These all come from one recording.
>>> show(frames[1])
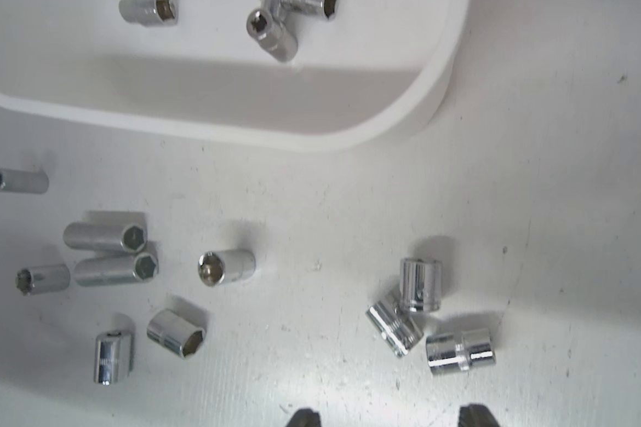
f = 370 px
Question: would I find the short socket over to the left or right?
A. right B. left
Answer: A.

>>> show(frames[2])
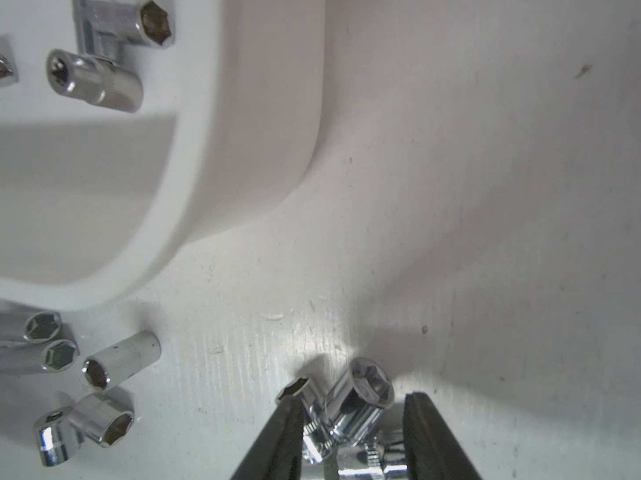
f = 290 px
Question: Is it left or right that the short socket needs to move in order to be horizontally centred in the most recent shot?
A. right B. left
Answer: A.

